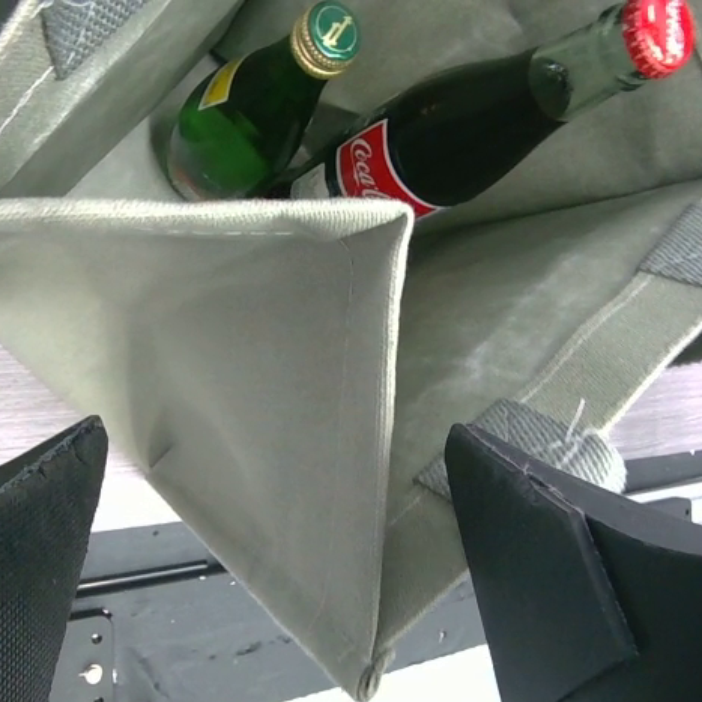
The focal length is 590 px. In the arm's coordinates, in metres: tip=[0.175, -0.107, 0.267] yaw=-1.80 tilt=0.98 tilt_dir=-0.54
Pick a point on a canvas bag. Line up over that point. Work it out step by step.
Canvas bag: at (281, 357)
Going straight down, the gripper lands at: (122, 406)
Error right in the image: about 0.011 m
Error up in the image: about 0.021 m
Image right, in the arm's axes = (cos(yaw), sin(yaw)) = (cos(-1.80), sin(-1.80)) = (-0.227, -0.974)
Image up, in the arm's axes = (-sin(yaw), cos(yaw)) = (0.974, -0.227)
Move = error right * image right + error up * image up = 0.011 * (-0.227, -0.974) + 0.021 * (0.974, -0.227) = (0.018, -0.015) m
New position = tip + move = (0.175, -0.107) + (0.018, -0.015) = (0.193, -0.122) m
Distance to move = sqrt(0.018^2 + (-0.015)^2) = 0.023 m
Lined up to begin with (within 0.02 m)? 0.023 >= 0.02, so no
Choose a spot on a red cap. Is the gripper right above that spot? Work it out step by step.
Red cap: at (659, 26)
Going straight down, the gripper lands at: (122, 406)
Error right in the image: about 0.114 m
Error up in the image: about 0.123 m
Image right, in the arm's axes = (cos(yaw), sin(yaw)) = (cos(-1.80), sin(-1.80)) = (-0.227, -0.974)
Image up, in the arm's axes = (-sin(yaw), cos(yaw)) = (0.974, -0.227)
Move = error right * image right + error up * image up = 0.114 * (-0.227, -0.974) + 0.123 * (0.974, -0.227) = (0.094, -0.139) m
New position = tip + move = (0.175, -0.107) + (0.094, -0.139) = (0.269, -0.246) m
Distance to move = sqrt(0.094^2 + (-0.139)^2) = 0.168 m
Lined up (within 0.02 m)? 0.168 >= 0.02, so no
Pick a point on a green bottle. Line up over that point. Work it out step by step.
Green bottle: at (244, 119)
Going straight down, the gripper lands at: (122, 406)
Error right in the image: about 0.041 m
Error up in the image: about 0.147 m
Image right, in the arm's axes = (cos(yaw), sin(yaw)) = (cos(-1.80), sin(-1.80)) = (-0.227, -0.974)
Image up, in the arm's axes = (-sin(yaw), cos(yaw)) = (0.974, -0.227)
Move = error right * image right + error up * image up = 0.041 * (-0.227, -0.974) + 0.147 * (0.974, -0.227) = (0.134, -0.073) m
New position = tip + move = (0.175, -0.107) + (0.134, -0.073) = (0.309, -0.180) m
Distance to move = sqrt(0.134^2 + (-0.073)^2) = 0.153 m
Lined up to begin with (within 0.02 m)? 0.153 >= 0.02, so no
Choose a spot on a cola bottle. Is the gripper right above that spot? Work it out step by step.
Cola bottle: at (429, 151)
Going straight down, the gripper lands at: (122, 406)
Error right in the image: about 0.100 m
Error up in the image: about 0.115 m
Image right, in the arm's axes = (cos(yaw), sin(yaw)) = (cos(-1.80), sin(-1.80)) = (-0.227, -0.974)
Image up, in the arm's axes = (-sin(yaw), cos(yaw)) = (0.974, -0.227)
Move = error right * image right + error up * image up = 0.100 * (-0.227, -0.974) + 0.115 * (0.974, -0.227) = (0.089, -0.124) m
New position = tip + move = (0.175, -0.107) + (0.089, -0.124) = (0.264, -0.231) m
Distance to move = sqrt(0.089^2 + (-0.124)^2) = 0.153 m
Lined up (within 0.02 m)? 0.153 >= 0.02, so no
